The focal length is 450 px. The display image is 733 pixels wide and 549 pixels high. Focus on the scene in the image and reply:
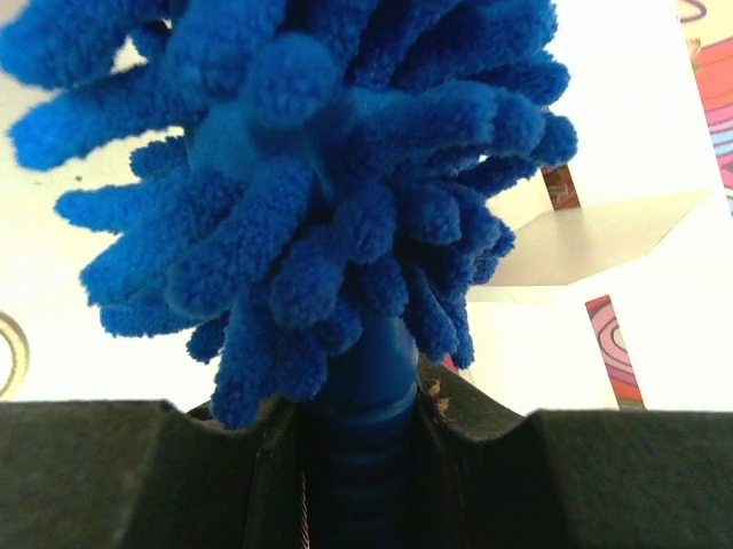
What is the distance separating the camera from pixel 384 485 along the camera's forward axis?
0.310 ft

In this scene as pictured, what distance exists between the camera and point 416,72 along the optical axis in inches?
2.76

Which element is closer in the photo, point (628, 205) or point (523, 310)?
point (628, 205)

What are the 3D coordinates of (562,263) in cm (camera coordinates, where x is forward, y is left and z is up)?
(24.8, -10.8, 0.9)

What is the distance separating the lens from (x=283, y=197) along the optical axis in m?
0.066

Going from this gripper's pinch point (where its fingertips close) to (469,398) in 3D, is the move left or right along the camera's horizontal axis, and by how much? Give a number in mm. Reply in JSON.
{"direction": "right", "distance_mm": 21}

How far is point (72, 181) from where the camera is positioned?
0.390 metres

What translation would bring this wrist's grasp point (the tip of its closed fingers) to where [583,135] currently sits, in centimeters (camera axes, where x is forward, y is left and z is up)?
(15.6, -15.0, 11.5)

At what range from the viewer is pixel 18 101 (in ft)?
1.224

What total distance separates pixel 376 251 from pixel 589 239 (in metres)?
0.239

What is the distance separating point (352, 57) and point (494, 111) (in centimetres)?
2.2

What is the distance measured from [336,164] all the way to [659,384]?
1.236 feet

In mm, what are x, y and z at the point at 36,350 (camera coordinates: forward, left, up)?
(365, 268, -58)

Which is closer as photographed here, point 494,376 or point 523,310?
point 494,376

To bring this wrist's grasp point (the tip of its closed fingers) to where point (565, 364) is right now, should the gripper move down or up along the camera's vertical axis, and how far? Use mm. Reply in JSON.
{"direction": "down", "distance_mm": 50}

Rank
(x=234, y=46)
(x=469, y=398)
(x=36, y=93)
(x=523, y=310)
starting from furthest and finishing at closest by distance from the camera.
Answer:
1. (x=36, y=93)
2. (x=523, y=310)
3. (x=469, y=398)
4. (x=234, y=46)

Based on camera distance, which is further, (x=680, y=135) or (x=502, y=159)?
(x=680, y=135)

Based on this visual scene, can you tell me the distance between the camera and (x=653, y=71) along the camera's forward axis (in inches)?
10.44

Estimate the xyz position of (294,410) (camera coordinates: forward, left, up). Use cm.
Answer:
(7.7, 1.2, -2.2)

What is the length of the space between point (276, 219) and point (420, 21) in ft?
0.118

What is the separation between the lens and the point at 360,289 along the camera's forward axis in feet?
0.244

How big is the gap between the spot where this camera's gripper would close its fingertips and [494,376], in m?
0.192

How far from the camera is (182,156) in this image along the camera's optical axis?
8.0cm

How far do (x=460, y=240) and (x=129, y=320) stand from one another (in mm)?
57

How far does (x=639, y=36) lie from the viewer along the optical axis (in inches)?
10.36

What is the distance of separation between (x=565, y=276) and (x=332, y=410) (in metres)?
0.179

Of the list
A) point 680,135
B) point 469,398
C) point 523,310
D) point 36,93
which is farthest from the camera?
point 36,93
